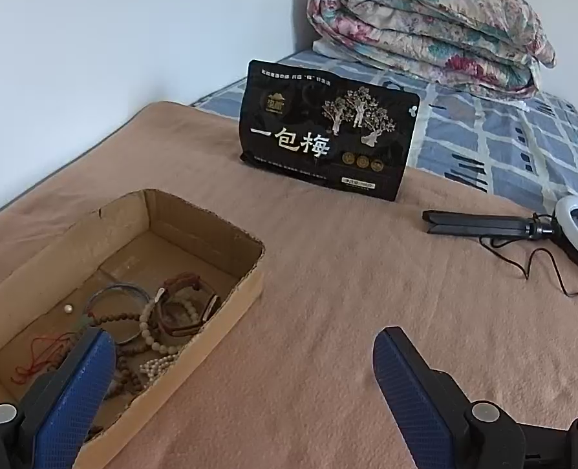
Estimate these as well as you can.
Operator: Where in the image do you see the box, and how far from the camera (in inches)?
Robot: (188, 358), 11.3 inches
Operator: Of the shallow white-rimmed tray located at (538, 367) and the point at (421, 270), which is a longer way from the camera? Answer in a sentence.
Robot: I don't see a shallow white-rimmed tray.
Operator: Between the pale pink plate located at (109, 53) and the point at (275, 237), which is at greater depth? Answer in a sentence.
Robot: I don't see the pale pink plate anywhere in the frame.
